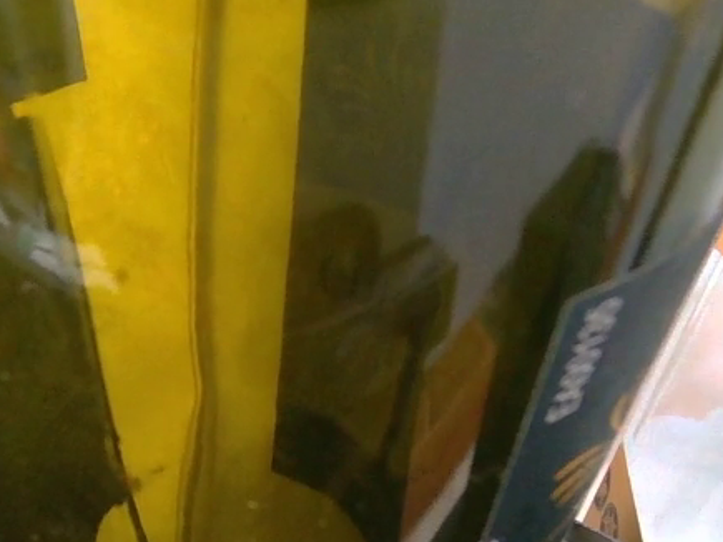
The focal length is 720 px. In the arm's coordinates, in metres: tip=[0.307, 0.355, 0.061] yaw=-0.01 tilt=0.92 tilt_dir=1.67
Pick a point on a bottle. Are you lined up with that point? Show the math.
Bottle: pixel (261, 215)
Where the gripper would land if it went straight down: (250, 460)
Gap right in the image ≈ 0.018 m
Gap up in the image ≈ 0.026 m
Image right, in the arm's axes = (cos(yaw), sin(yaw)) = (cos(-0.01), sin(-0.01)) = (1.000, -0.010)
Image up, in the arm's axes = (-sin(yaw), cos(yaw)) = (0.010, 1.000)
Move = gap right × image right + gap up × image up = 0.018 × (1.000, -0.010) + 0.026 × (0.010, 1.000) = (0.018, 0.026) m
Goal = tip + move = (0.307, 0.355) + (0.018, 0.026) = (0.325, 0.381) m
Length of the move = √(0.018² + 0.026²) = 0.032 m
Lined up (within 0.02 m)? 0.032 ≥ 0.02, so no
